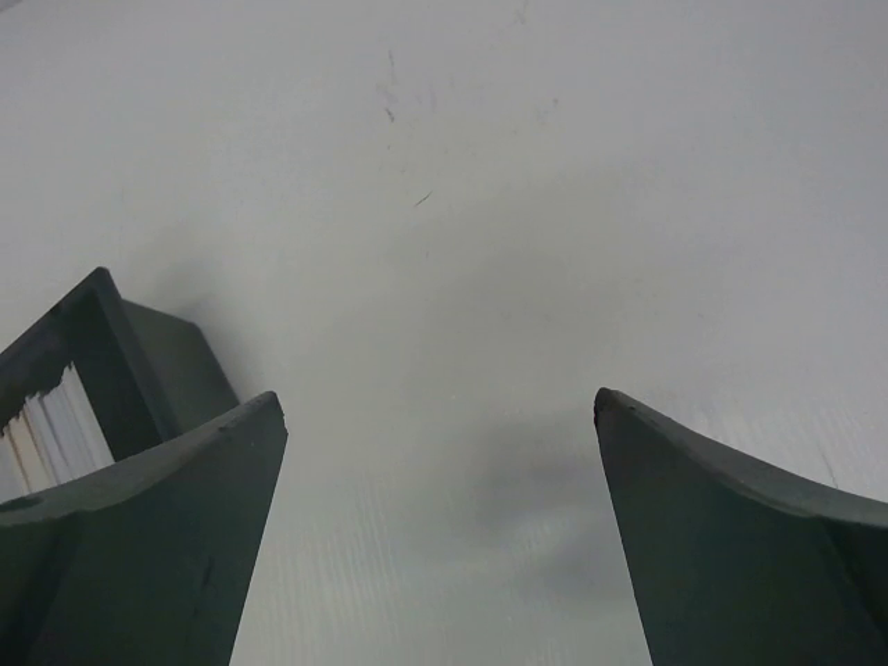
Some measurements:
Were the photo reflected across its horizontal midline, where would the black tray at [117, 353] end up, right or left? Return JSON. -> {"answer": "left"}
With the camera turning leftward, would whatever is at the centre of the current view leave the shot later or earlier than the credit cards at [50, 430]? Return JSON. -> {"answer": "earlier"}
Looking at a transparency of this image from the side where it reads correctly, is the black tray at [117, 353] to the left or right? Return JSON. -> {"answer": "left"}
